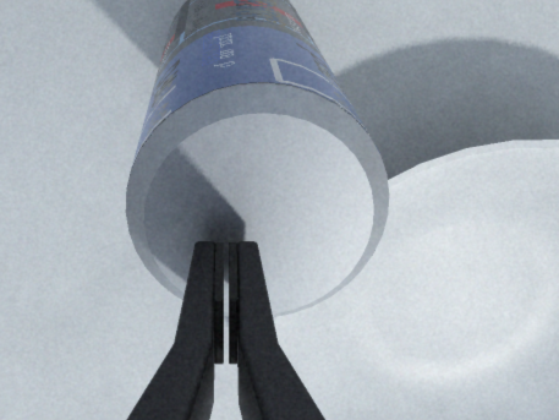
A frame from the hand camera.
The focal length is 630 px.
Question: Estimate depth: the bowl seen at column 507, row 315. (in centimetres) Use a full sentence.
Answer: Along the camera's viewing axis, the bowl seen at column 507, row 315 is 30.8 centimeters out.

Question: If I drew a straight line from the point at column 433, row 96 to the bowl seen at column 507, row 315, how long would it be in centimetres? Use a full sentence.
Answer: The 3D distance between the point at column 433, row 96 and the bowl seen at column 507, row 315 comes to 11.9 centimeters.

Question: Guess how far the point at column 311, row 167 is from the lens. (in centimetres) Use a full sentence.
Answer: Looking through the camera, the point at column 311, row 167 is about 11.8 centimeters away.

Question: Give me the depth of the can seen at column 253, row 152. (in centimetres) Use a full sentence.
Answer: From where the picture was taken, the can seen at column 253, row 152 is about 11.6 centimeters away.

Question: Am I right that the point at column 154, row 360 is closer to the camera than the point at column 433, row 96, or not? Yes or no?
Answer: no

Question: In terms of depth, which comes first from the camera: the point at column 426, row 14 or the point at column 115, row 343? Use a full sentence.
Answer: Of the point at column 426, row 14 and the point at column 115, row 343, nearest the camera position is the point at column 426, row 14.

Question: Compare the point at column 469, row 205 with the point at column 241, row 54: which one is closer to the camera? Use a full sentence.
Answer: For the point at column 469, row 205 versus the point at column 241, row 54, closer to the camera is the point at column 241, row 54.

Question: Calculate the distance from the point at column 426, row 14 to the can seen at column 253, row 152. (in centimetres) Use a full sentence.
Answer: Measured in 3D, the distance from the point at column 426, row 14 to the can seen at column 253, row 152 is 15.2 centimeters.

